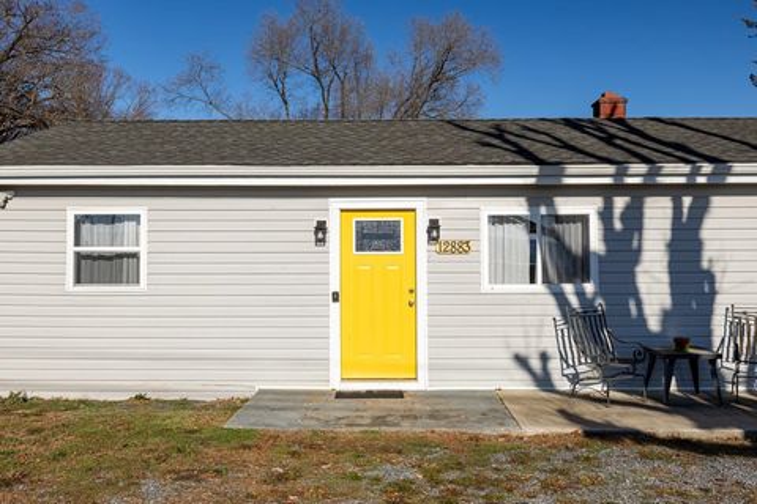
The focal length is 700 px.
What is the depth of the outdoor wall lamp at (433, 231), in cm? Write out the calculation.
Opposite edges: (433, 218), (433, 244)
Real span ~ 29.5 cm
Span in pixels = 244 - 218 = 26 px
Depth = focal length * real span / span in pixels = 700 * 29.5 / 26 = 794.2 cm
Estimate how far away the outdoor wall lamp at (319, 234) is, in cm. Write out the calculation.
Opposite edges: (320, 220), (320, 246)
Real span ~ 31.2 cm
Span in pixels = 246 - 220 = 26 px
Depth = focal length * real span / span in pixels = 700 * 31.2 / 26 = 840.0 cm
